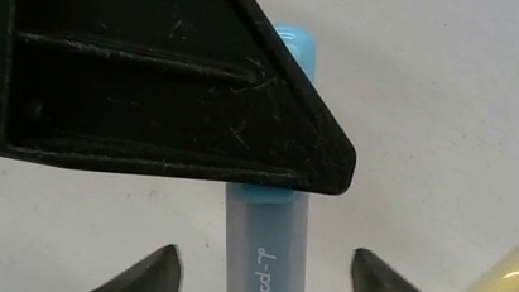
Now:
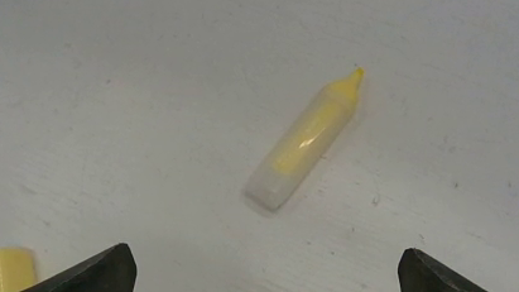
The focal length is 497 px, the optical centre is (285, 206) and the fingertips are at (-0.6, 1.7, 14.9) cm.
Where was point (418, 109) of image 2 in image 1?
out of view
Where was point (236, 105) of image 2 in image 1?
[444, 231]
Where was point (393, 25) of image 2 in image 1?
out of view
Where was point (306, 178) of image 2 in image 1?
out of view
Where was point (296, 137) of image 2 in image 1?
[497, 276]
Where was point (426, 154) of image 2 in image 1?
out of view
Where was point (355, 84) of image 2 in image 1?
out of view
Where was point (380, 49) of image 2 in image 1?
out of view
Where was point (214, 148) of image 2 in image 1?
[416, 268]
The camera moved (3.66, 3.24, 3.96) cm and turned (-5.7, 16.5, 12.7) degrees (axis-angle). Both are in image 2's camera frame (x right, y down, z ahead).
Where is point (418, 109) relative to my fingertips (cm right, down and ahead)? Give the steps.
Same point in image 1: out of view, so can't triangulate
Depth ≈ 29.8 cm
Right of the camera = (x - centre x) · depth / focal length = (418 - 285) · 29.8 / 497 = 8.0 cm
Down from the camera = (y - centre y) · depth / focal length = (109 - 206) · 29.8 / 497 = -5.8 cm
Offset = (right, down, depth) - fingertips = (8.0, -5.8, 29.8) - (-0.6, 1.7, 14.9) = (8.6, -7.5, 14.9) cm
Would closing now pinch that exact spot? no
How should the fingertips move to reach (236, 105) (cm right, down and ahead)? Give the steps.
Same point in image 1: (444, 231)
Lens distortion: small
Corrected for the turn = (444, 231) rotated by (5.7, -16.5, -12.7) degrees = (293, 163)
Disparity in y = 163 - 105 = 58 px
Pixels from centre = 163 - 206 = -43 px
Depth = (focal length · move down - pixels from centre · move ahead) / disparity = (497 · 3.24 - (-43) · 3.96) / 58 = (1610.28 - (-170.28)) / 58 = 1780.56 / 58 = 30.7 cm
Right of the camera = (x - centre x) · depth / focal length = (236 - 285) · 30.7 / 497 = -3.0 cm
Down from the camera = (y - centre y) · depth / focal length = (105 - 206) · 30.7 / 497 = -6.2 cm
Offset = (right, down, depth) - fingertips = (-3.0, -6.2, 30.7) - (-0.6, 1.7, 14.9) = (-2.4, -7.9, 15.8) cm
Would closing now pinch that exact spot? no
